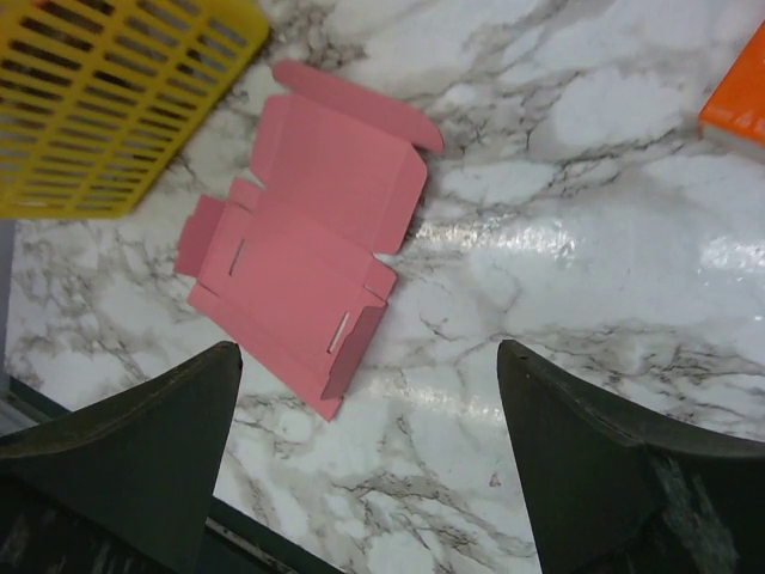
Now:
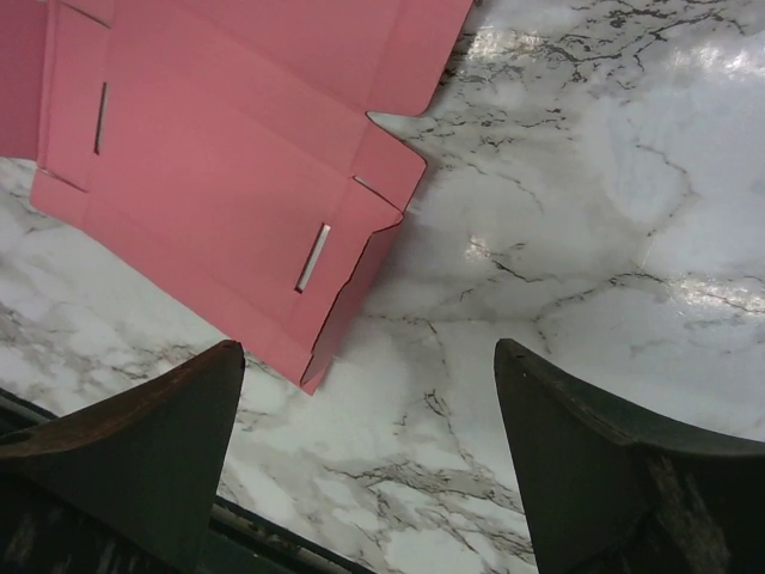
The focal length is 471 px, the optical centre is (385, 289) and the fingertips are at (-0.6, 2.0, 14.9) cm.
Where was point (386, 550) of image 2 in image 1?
[369, 557]
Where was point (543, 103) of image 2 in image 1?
[452, 248]
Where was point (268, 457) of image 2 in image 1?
[295, 479]
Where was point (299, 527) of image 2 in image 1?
[309, 543]
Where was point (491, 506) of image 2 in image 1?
[437, 504]
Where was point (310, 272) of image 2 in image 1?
[336, 341]
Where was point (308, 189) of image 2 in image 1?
[340, 292]
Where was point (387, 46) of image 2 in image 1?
[383, 222]
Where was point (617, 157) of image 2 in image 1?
[486, 273]
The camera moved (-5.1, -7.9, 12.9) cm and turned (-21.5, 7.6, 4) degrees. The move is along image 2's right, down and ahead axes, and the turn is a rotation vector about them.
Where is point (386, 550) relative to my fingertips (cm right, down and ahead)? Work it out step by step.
Same point in image 1: (369, 557)
Lens distortion: small
With the camera's turn undone = (369, 557) rotated by (21.5, -7.6, -4) degrees = (322, 360)
Parallax in y = 360 - 550 = -190 px
Pixels from centre = 360 - 289 = 71 px
Depth = (focal length * move down - pixels from centre * move ahead) / parallax = (471 * (-7.9) - 71 * 12.9) / (-190) = (-3720.9 - 915.9) / (-190) = -4636.8 / (-190) = 24.4 cm
Right of the camera: about 0.0 cm
Down from the camera: about 13.7 cm
From the fingertips = (right, down, depth) - fingertips = (0.0, 13.7, 24.4) - (-0.6, 2.0, 14.9) = (0.6, 11.7, 9.5) cm
Is that point where the fingertips would close? no
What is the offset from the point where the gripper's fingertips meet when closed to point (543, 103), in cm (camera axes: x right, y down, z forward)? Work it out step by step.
Same point in image 1: (452, 248)
Lens distortion: small
With the camera's turn undone = (452, 248) rotated by (21.5, -7.6, -4) degrees = (382, 53)
Parallax in x = 382 - 543 = -161 px
Pixels from centre = 382 - 385 = -3 px
Depth = (focal length * move right - pixels from centre * move ahead) / parallax = (471 * (-5.1) - (-3) * 12.9) / (-161) = (-2402.1 - (-38.7)) / (-161) = -2363.4 / (-161) = 14.7 cm
Right of the camera = (x - centre x) * depth / focal length = (543 - 385) * 14.7 / 471 = 4.9 cm
Down from the camera = (y - centre y) * depth / focal length = (103 - 289) * 14.7 / 471 = -5.8 cm
From the fingertips = (right, down, depth) - fingertips = (4.9, -5.8, 14.7) - (-0.6, 2.0, 14.9) = (5.5, -7.8, -0.2) cm
Is that point where the fingertips would close? no
